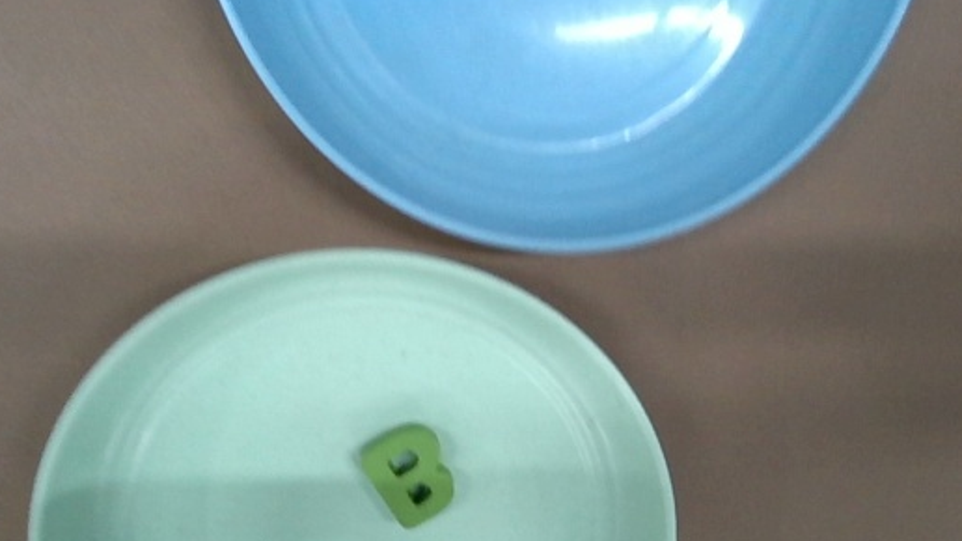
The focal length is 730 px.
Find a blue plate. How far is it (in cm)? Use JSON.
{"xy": [586, 75], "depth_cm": 21.1}
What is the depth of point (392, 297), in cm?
21.8
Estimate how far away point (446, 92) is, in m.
0.209
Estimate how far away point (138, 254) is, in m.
0.218
